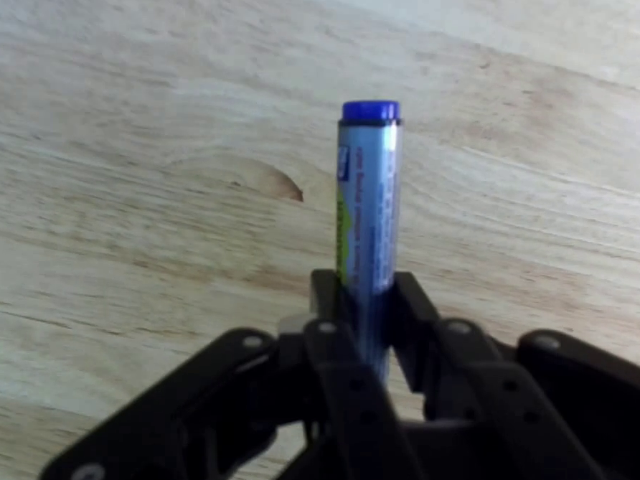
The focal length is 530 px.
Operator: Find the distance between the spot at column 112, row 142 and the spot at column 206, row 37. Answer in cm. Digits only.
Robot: 7.4
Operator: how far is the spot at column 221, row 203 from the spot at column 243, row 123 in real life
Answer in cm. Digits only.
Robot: 4.4
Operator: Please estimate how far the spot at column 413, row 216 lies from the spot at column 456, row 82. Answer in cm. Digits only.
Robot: 7.4
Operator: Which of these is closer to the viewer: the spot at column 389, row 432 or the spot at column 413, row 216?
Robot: spot at column 389, row 432
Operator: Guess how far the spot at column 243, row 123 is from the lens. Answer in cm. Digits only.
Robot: 27.9
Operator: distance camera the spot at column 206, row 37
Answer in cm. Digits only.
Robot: 27.0
